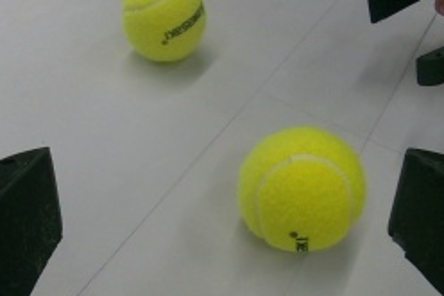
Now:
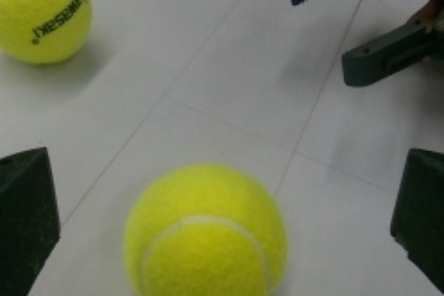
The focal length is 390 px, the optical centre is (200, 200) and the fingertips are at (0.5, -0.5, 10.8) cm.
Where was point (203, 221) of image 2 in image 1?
[307, 158]
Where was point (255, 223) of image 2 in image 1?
[344, 165]
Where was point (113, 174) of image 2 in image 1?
[218, 146]
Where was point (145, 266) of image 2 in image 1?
[261, 191]
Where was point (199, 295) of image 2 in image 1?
[301, 212]
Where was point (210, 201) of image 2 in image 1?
[312, 146]
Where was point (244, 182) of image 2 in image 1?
[335, 138]
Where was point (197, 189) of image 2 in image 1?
[302, 138]
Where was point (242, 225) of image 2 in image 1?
[335, 164]
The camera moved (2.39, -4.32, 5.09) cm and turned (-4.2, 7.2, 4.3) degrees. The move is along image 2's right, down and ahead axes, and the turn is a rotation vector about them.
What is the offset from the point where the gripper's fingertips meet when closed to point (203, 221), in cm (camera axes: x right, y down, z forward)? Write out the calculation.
Match in image 1: (307, 158)
Lens distortion: small
With the camera's turn undone = (307, 158) rotated by (4.2, -7.2, -4.3) degrees = (252, 124)
Shift in y = 124 - 221 = -97 px
Pixels from centre = 124 - 200 = -76 px
Depth = (focal length * move down - pixels from centre * move ahead) / shift = (390 * (-4.32) - (-76) * 5.09) / (-97) = (-1684.8 - (-386.84)) / (-97) = -1297.96 / (-97) = 13.4 cm
Right of the camera = (x - centre x) * depth / focal length = (203 - 200) * 13.4 / 390 = 0.1 cm
Down from the camera = (y - centre y) * depth / focal length = (221 - 200) * 13.4 / 390 = 0.7 cm
Offset = (right, down, depth) - fingertips = (0.1, 0.7, 13.4) - (0.5, -0.5, 10.8) = (-0.4, 1.2, 2.6) cm
Is that point where the fingertips would close? no
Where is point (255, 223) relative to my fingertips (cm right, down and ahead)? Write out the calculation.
Match in image 1: (344, 165)
Lens distortion: small
With the camera's turn undone = (344, 165) rotated by (4.2, -7.2, -4.3) degrees = (288, 129)
Shift in y = 129 - 223 = -94 px
Pixels from centre = 129 - 200 = -71 px
Depth = (focal length * move down - pixels from centre * move ahead) / shift = (390 * (-4.32) - (-71) * 5.09) / (-94) = (-1684.8 - (-361.39)) / (-94) = -1323.41 / (-94) = 14.1 cm
Right of the camera = (x - centre x) * depth / focal length = (255 - 200) * 14.1 / 390 = 2.0 cm
Down from the camera = (y - centre y) * depth / focal length = (223 - 200) * 14.1 / 390 = 0.8 cm
Offset = (right, down, depth) - fingertips = (2.0, 0.8, 14.1) - (0.5, -0.5, 10.8) = (1.5, 1.3, 3.3) cm
Is that point where the fingertips would close? no
